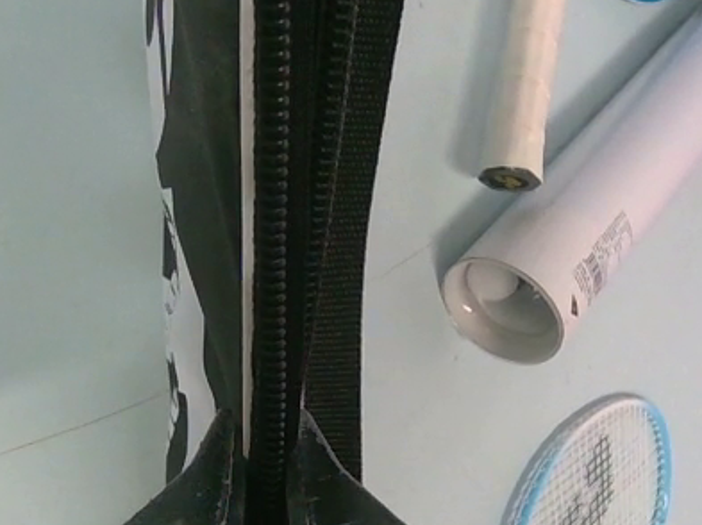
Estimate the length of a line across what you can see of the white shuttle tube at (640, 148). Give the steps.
Real size ≈ 6.2 cm
Edge pixels: (600, 110), (680, 187)
Size in the image = √((680 - 600)² + (187 - 110)²) = 111 px
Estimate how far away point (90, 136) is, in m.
0.24
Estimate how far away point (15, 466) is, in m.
0.24
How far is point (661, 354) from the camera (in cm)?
54.1
